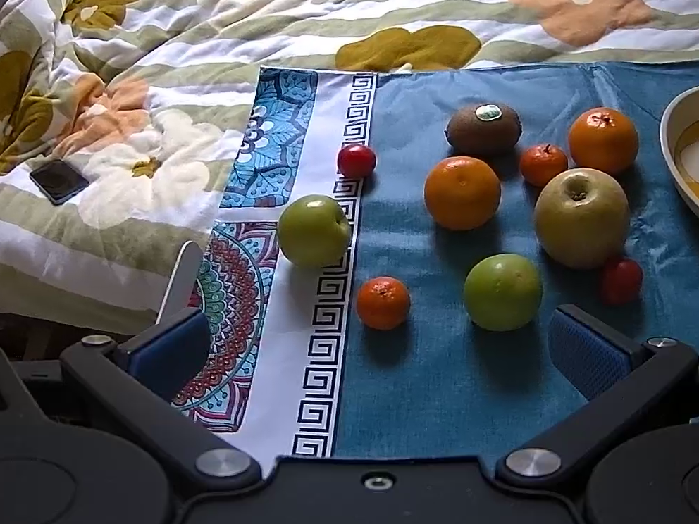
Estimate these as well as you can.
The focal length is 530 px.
Question: Suppose the dark phone located at (56, 179) gets nudged to the right in the picture; would it end up more centred?
Answer: yes

Question: Looking through the camera, which side of the small red fruit located at (354, 160) does the large yellow-green apple located at (581, 217) not sit on, left or right?
Answer: left

Question: Scanning the photo from top to bottom, which of the green apple located at (502, 290) or the small red fruit located at (354, 160) would you reach first?
Answer: the small red fruit

Question: Which way in the image should the green apple located at (502, 290) be dragged so it ends up nearer the small red fruit located at (354, 160), right or left?
Answer: left

Question: If this photo were rotated 180 degrees, which side would the large yellow-green apple located at (581, 217) be on, left or right?
Answer: left

Question: If the true camera distance of the dark phone located at (56, 179) were mistakenly recorded as the distance of the green apple located at (502, 290), would the recorded value for the green apple located at (502, 290) be too low or too high?
Answer: too high

